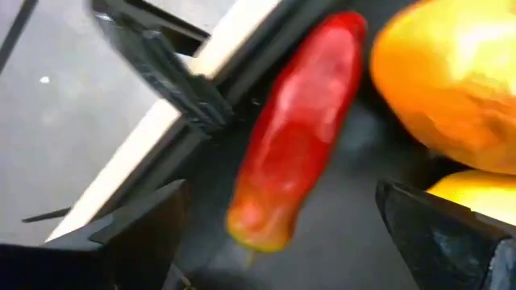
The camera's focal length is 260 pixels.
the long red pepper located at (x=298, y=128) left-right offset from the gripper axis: 0.6 cm right
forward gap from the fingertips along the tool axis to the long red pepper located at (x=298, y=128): 2.3 cm
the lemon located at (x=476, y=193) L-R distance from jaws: 7.2 cm right
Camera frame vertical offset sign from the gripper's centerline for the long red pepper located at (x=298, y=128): Up
